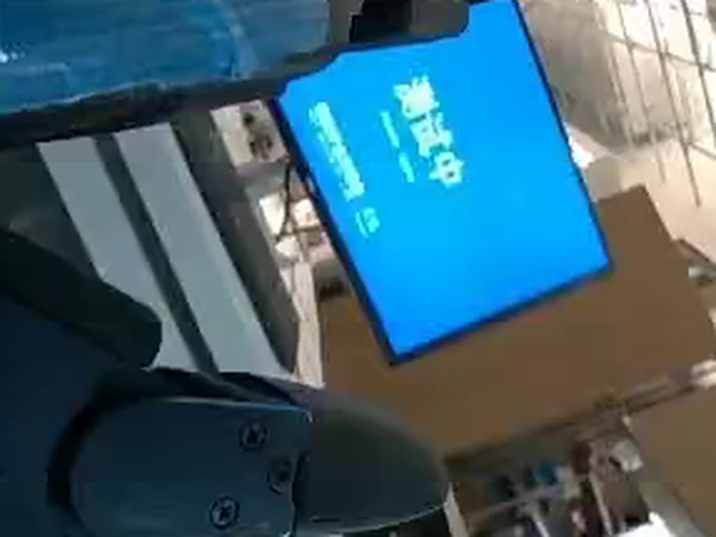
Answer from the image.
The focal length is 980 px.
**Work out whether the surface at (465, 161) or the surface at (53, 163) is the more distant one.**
the surface at (465, 161)

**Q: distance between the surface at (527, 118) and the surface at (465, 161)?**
About 10 centimeters apart.

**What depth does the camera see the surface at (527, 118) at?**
It's roughly 128 centimeters from the lens.

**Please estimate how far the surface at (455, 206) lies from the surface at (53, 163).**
The distance is about 54 centimeters.

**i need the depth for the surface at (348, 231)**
The depth is 127 centimeters.

